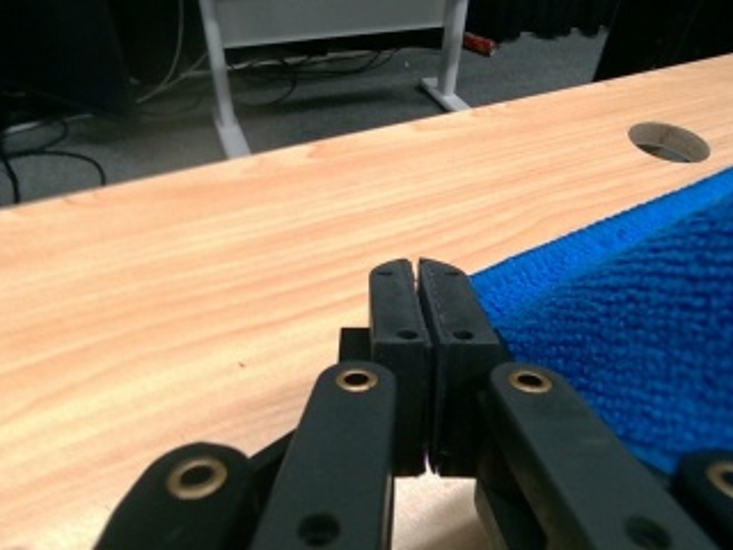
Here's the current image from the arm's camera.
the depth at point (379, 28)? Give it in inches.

58.8 in

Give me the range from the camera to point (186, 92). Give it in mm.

1679 mm

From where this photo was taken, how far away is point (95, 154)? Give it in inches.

55.2 in

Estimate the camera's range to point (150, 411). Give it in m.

0.177 m

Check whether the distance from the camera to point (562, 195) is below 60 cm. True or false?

true

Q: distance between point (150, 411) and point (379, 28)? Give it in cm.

153.8 cm

